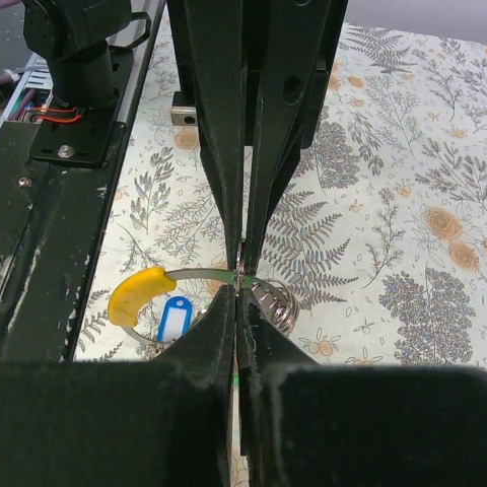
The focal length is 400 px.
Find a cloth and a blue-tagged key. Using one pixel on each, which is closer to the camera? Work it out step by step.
Cloth: pixel (421, 197), depth ≈ 42.8 cm
Blue-tagged key: pixel (178, 311), depth ≈ 32.4 cm
Compare the depths: 32.4 < 42.8
Answer: blue-tagged key
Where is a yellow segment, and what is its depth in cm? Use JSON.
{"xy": [148, 283], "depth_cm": 18.8}
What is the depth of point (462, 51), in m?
0.605
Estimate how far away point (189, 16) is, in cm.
13.8
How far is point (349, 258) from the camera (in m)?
0.374
